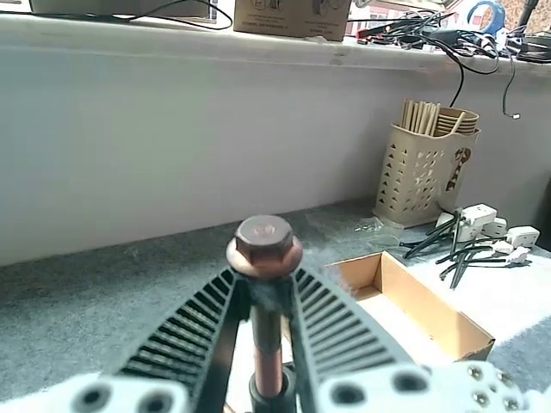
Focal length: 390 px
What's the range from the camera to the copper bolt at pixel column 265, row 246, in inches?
4.5 inches
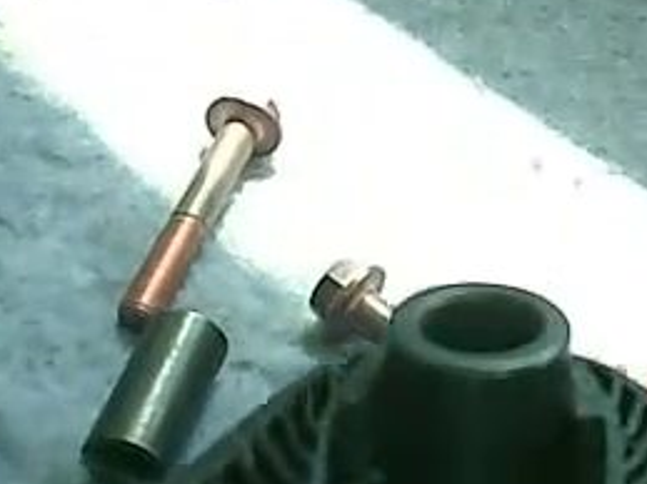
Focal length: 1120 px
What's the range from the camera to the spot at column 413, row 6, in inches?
14.5 inches
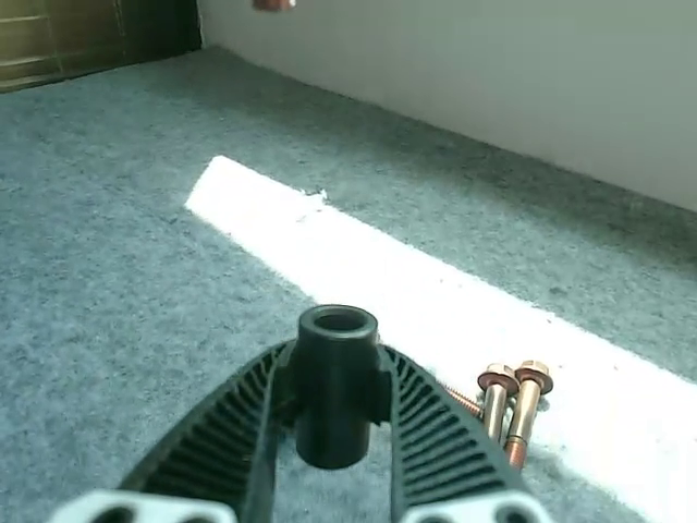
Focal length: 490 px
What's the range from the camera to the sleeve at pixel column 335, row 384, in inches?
4.4 inches
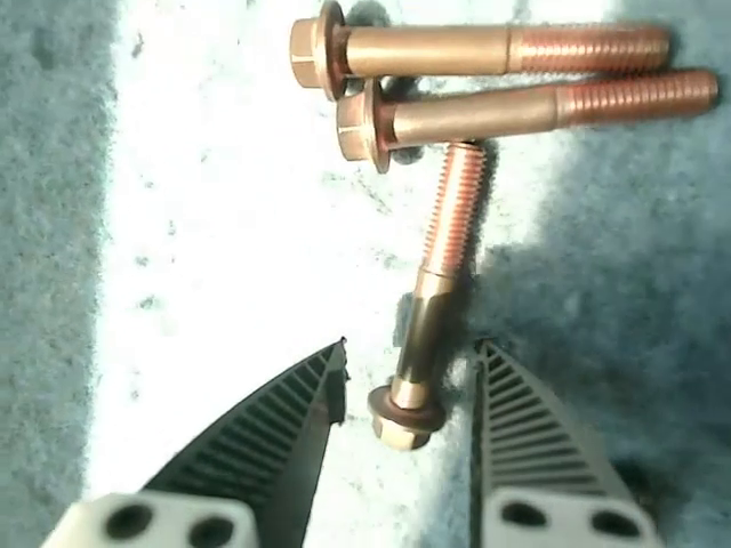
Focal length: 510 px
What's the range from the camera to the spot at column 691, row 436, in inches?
4.8 inches
